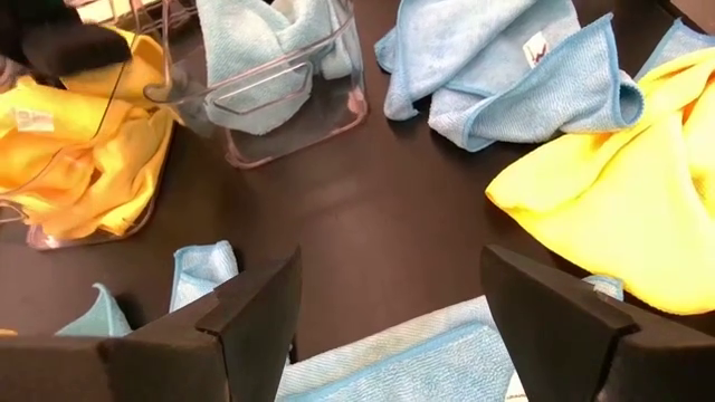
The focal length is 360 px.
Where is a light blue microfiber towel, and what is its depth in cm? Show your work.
Pixel: (254, 29)
Opposite edges: (207, 67), (351, 67)
Size in pixels = 351 - 207 = 144 px
True size ≈ 11.7 cm
Depth = focal length · true size / size in pixels = 360 · 11.7 / 144 = 29.2 cm
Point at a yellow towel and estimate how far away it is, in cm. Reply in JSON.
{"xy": [607, 193], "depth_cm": 23.4}
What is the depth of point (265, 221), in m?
0.317
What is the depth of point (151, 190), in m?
0.349
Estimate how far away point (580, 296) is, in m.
0.071
